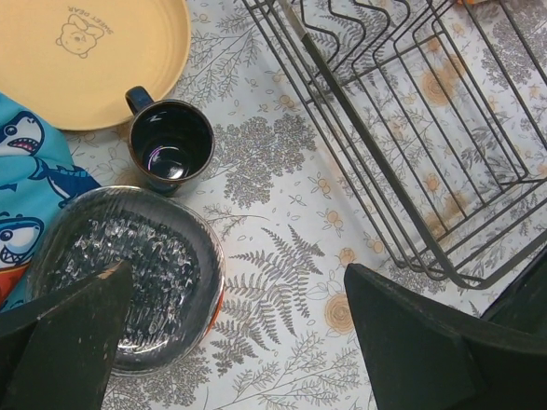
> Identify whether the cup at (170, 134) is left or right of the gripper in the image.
left
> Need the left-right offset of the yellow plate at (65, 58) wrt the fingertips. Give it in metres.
0.16 metres left
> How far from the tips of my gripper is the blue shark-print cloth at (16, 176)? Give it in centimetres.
21 centimetres
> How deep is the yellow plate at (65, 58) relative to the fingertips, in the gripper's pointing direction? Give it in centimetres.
25 centimetres
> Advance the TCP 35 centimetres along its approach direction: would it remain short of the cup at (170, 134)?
no
